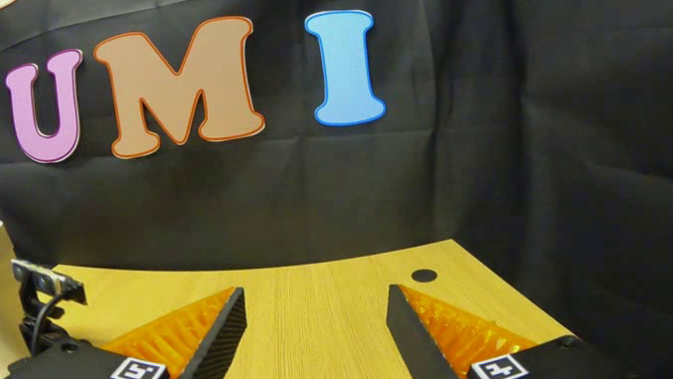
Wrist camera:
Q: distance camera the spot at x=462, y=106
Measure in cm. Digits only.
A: 75.5
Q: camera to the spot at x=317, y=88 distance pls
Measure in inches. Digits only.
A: 26.8
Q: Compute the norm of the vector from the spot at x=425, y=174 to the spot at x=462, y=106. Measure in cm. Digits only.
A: 21.6
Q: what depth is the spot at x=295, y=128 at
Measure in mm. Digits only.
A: 692
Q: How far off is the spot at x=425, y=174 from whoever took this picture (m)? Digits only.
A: 0.780
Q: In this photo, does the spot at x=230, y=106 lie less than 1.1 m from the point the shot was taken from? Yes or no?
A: Yes
